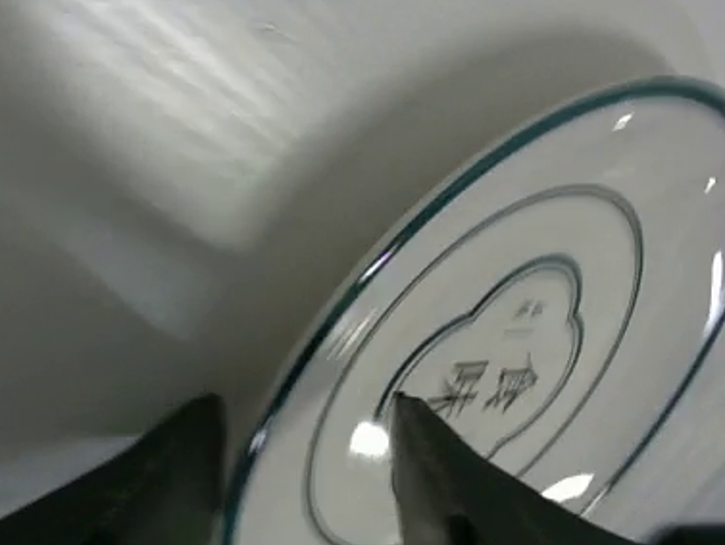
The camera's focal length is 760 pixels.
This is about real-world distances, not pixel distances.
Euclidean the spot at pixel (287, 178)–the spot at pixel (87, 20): 4.1 centimetres.
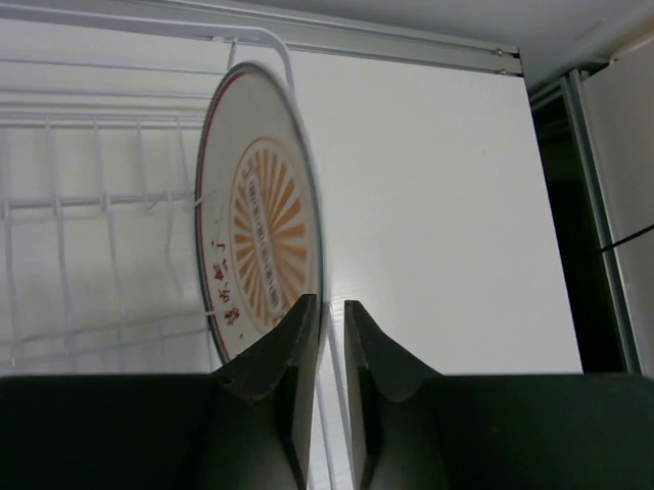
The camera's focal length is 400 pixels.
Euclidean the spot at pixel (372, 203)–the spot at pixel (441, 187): 9.2 centimetres.
